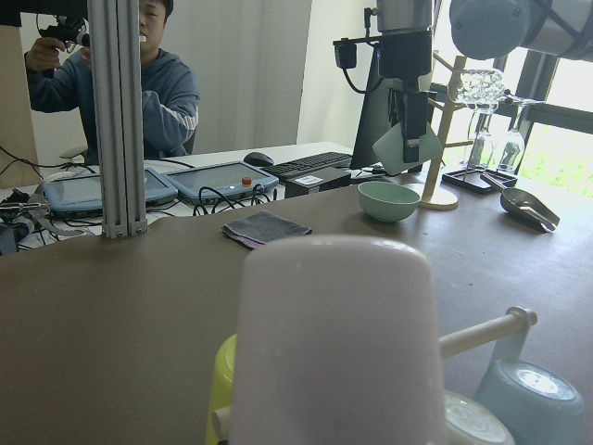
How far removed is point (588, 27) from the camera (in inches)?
18.89

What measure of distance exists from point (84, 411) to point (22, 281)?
263 mm

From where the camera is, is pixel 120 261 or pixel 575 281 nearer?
pixel 120 261

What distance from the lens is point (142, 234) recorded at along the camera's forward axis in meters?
0.740

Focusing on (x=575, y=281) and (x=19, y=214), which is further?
(x=19, y=214)

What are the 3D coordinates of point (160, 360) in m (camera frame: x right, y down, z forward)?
(-0.151, 0.149, 0.477)

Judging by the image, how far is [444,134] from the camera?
979mm

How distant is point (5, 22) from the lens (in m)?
0.987

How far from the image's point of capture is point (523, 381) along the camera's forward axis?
0.895ft

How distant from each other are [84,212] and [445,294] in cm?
80.8

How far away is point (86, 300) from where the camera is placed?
0.559 m

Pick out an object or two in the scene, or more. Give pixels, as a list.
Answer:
- person (153,93)

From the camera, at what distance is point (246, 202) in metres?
1.190

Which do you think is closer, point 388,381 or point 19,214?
point 388,381

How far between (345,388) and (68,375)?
440 mm

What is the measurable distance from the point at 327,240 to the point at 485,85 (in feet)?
3.018

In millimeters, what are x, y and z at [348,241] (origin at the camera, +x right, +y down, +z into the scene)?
(14, 4, 115)

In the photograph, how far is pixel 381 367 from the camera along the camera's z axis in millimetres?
101
